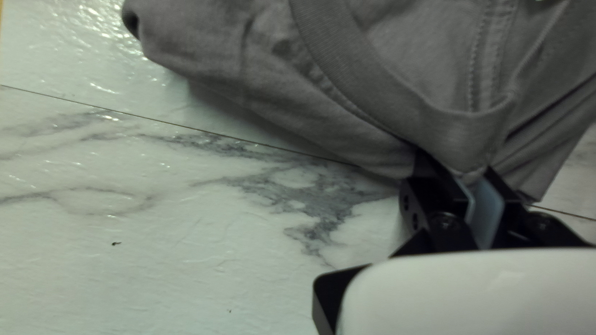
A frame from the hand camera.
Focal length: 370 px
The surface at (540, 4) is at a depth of 15 centimeters.
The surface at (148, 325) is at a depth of 19 centimeters.
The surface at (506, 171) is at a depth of 16 centimeters.
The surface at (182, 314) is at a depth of 19 centimeters.
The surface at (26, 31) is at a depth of 16 centimeters.
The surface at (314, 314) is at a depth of 10 centimeters.
